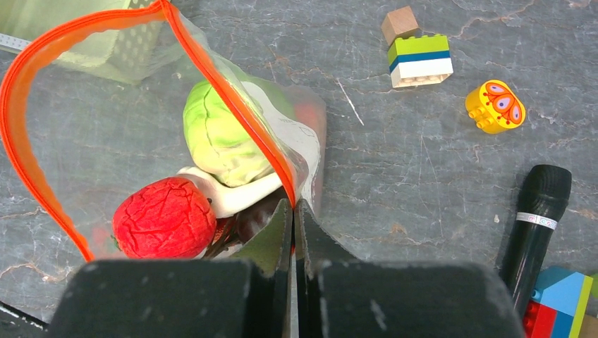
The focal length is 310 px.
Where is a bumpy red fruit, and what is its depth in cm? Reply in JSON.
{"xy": [165, 218], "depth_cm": 20.0}
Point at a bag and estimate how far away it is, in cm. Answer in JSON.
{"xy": [94, 105], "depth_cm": 37.9}
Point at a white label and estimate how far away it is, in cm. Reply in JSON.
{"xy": [528, 217], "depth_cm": 34.2}
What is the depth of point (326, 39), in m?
0.394
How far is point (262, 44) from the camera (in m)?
0.392
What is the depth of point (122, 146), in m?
0.374
